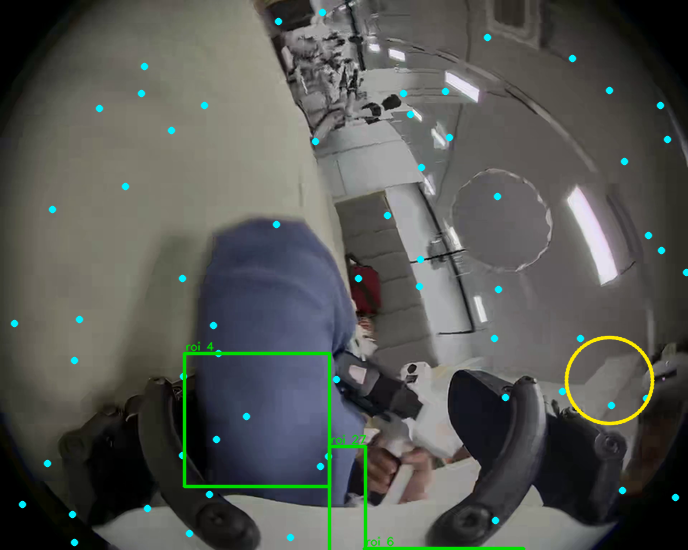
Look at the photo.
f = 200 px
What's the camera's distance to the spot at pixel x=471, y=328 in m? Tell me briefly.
The depth is 5.24 meters.
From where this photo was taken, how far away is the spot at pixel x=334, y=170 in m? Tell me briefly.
Depth: 2.92 meters.
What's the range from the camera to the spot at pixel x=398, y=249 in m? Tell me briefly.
I'd say 1.10 meters.
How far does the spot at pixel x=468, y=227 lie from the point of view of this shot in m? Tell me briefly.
Looks like 1.37 meters.
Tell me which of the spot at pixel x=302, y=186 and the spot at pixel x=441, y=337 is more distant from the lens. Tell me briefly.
My answer is the spot at pixel x=441, y=337.
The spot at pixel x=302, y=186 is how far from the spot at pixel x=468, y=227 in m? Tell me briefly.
Straight line: 1.44 meters.
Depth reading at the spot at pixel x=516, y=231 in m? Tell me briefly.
I'd estimate 1.17 meters.
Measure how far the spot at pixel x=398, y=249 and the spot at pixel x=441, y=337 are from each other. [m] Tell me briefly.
Around 5.35 meters.
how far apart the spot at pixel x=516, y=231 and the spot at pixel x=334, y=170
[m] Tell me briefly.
Roughly 2.64 meters.
